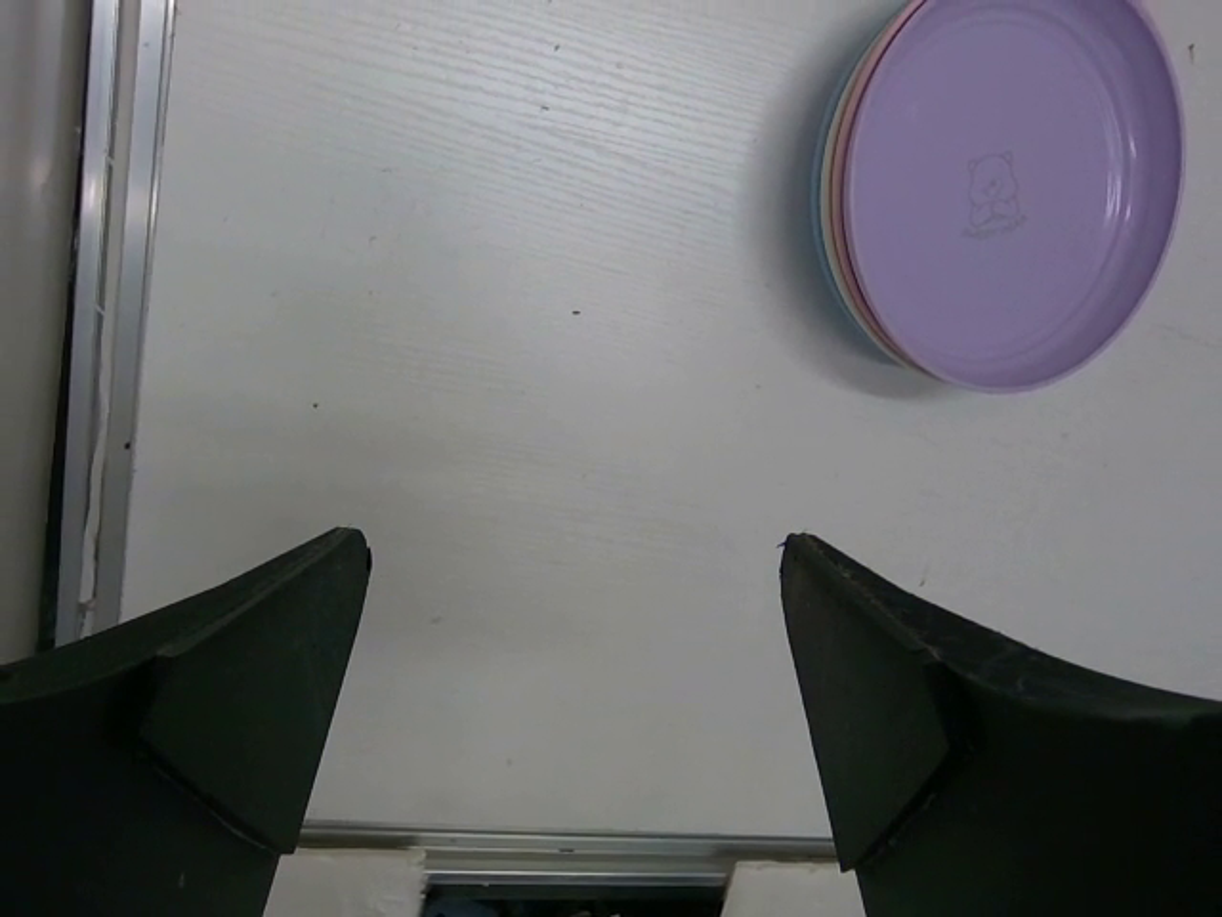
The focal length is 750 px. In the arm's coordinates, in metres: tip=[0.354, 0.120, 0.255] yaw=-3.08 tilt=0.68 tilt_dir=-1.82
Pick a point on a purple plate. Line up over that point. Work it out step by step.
Purple plate: pixel (1016, 167)
Spot straight below the gripper: (476, 385)
Error right in the image ≈ 0.285 m
Error up in the image ≈ 0.111 m
Image right, in the arm's axes = (cos(yaw), sin(yaw)) = (cos(-3.08), sin(-3.08)) = (-0.998, -0.062)
Image up, in the arm's axes = (-sin(yaw), cos(yaw)) = (0.062, -0.998)
Move = error right * image right + error up * image up = 0.285 * (-0.998, -0.062) + 0.111 * (0.062, -0.998) = (-0.278, -0.128) m
Goal = tip + move = (0.354, 0.120) + (-0.278, -0.128) = (0.076, -0.008) m
Length of the move = sqrt((-0.278)^2 + (-0.128)^2) = 0.306 m
Lined up before moving (within 0.02 m)? 0.306 >= 0.02, so no
